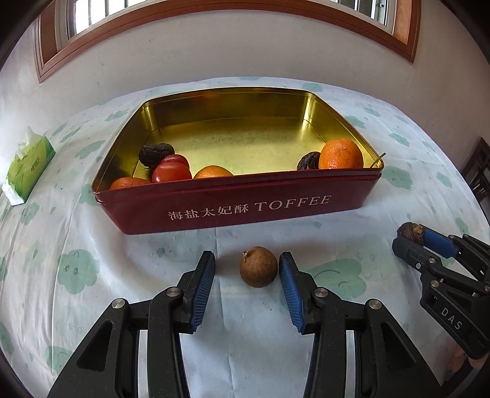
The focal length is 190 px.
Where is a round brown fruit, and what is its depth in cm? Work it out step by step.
Pixel: (257, 263)
Opposite edges: (239, 267), (277, 267)
Size in the image = 277 - 239 = 38 px
Real size: about 2.3 cm
Distance from the camera = focal length * real size / size in the image = 190 * 2.3 / 38 = 11.5 cm
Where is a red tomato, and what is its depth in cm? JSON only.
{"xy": [167, 171], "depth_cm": 13.1}
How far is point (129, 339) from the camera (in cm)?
5.2
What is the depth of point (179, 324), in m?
0.063
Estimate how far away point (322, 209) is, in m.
0.149
